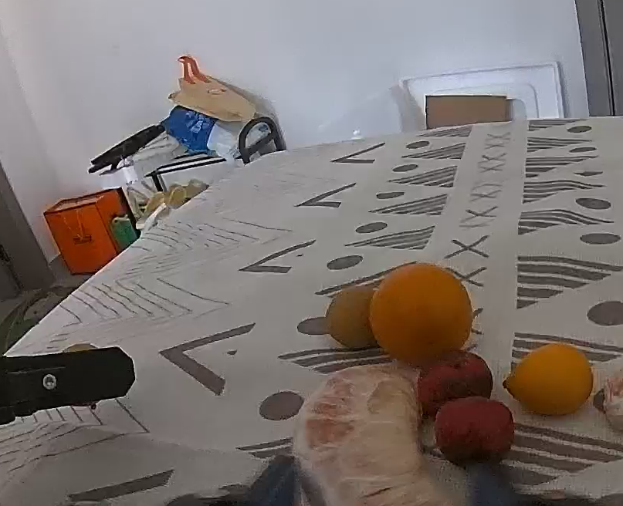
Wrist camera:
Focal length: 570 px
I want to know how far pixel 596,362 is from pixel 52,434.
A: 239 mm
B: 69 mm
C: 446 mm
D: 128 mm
A
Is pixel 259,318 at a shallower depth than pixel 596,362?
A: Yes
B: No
B
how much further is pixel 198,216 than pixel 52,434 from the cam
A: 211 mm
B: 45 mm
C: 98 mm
A
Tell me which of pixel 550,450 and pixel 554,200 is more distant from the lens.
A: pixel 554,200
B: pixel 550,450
A
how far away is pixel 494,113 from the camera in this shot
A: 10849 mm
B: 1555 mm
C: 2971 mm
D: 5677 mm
B
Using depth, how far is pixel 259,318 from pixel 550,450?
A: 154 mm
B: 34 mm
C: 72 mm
A
